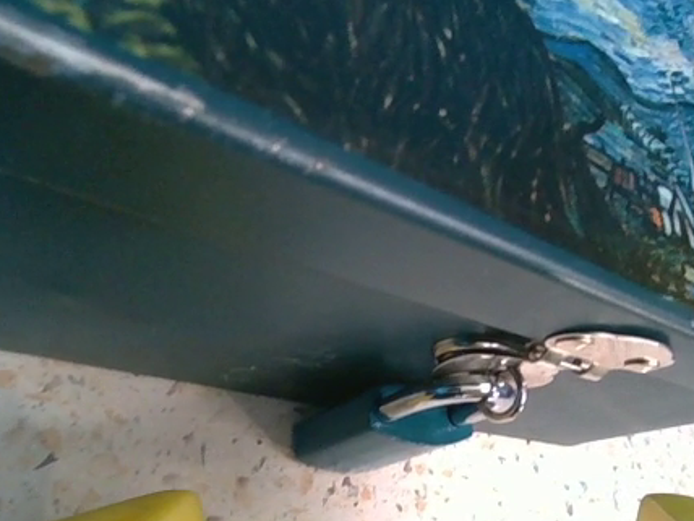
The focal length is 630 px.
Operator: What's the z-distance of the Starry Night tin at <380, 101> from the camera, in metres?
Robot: 0.056 m
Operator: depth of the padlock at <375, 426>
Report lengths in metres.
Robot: 0.103 m
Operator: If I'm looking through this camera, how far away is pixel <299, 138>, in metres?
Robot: 0.049 m
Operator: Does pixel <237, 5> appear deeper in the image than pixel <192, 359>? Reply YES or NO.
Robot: NO
